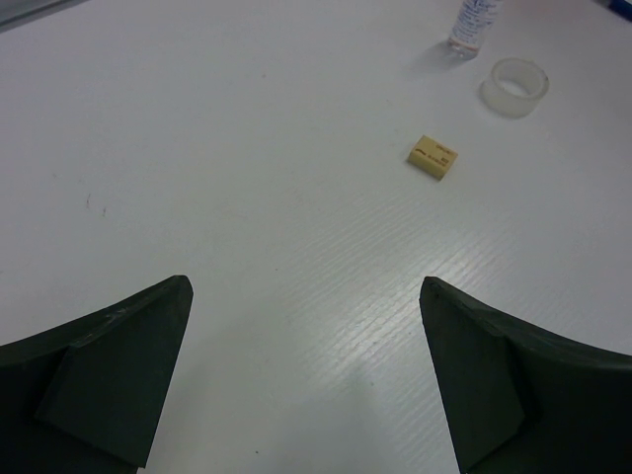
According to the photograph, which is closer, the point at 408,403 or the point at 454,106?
the point at 408,403

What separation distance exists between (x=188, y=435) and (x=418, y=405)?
0.456ft

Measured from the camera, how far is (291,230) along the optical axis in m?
0.28

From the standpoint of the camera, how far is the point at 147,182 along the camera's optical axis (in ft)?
0.96

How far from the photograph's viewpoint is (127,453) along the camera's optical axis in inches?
4.01

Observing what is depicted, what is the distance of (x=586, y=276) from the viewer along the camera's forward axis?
274 millimetres

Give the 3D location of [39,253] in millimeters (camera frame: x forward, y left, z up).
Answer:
(266, 195, -8)

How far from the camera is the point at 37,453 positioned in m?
0.07

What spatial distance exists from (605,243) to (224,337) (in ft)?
0.93

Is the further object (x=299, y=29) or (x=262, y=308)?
(x=299, y=29)

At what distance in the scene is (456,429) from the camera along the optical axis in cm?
11.2

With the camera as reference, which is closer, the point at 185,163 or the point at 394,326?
the point at 394,326

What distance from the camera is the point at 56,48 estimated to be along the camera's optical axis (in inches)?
13.58

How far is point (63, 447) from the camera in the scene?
7.8cm

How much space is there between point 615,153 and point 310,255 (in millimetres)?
273

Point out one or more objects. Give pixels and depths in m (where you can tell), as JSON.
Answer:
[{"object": "tan eraser", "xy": [434, 159], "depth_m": 0.298}, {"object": "small bottle", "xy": [474, 25], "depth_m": 0.332}, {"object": "clear tape ring", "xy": [518, 86]}]

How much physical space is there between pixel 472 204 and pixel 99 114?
311 mm

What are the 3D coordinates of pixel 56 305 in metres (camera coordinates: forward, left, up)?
(0.252, 0.173, -0.042)
